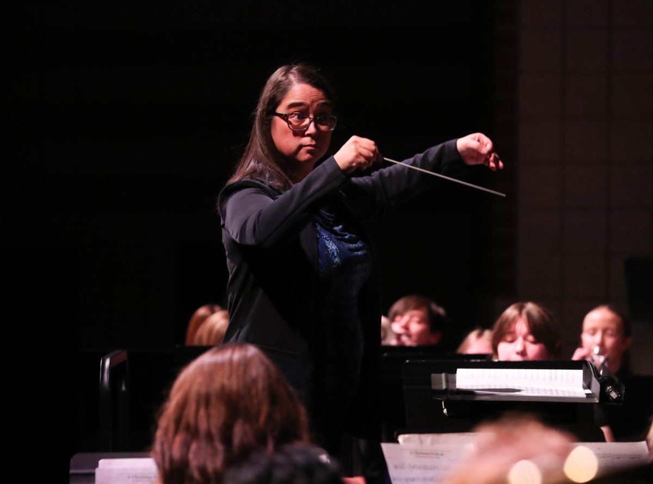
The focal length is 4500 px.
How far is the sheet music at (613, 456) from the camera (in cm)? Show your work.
Edge pixels: (578, 445), (645, 442)
Actual span ≈ 14.5 cm
Span in pixels = √((645 − 578)² + (445 − 442)²) = 67 px
Depth = focal length × actual span ÷ span in pixels = 4500 × 14.5 ÷ 67 = 973.9 cm
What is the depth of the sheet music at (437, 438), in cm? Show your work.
Edge pixels: (397, 440), (476, 438)
Actual span ≈ 17.1 cm
Span in pixels = √((476 − 397)² + (440 − 438)²) = 79 px
Depth = focal length × actual span ÷ span in pixels = 4500 × 17.1 ÷ 79 = 974.1 cm
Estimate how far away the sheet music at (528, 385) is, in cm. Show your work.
Edge pixels: (455, 380), (583, 383)
Actual span ≈ 28.1 cm
Span in pixels = √((583 − 455)² + (383 − 380)²) = 128 px
Depth = focal length × actual span ÷ span in pixels = 4500 × 28.1 ÷ 128 = 987.9 cm
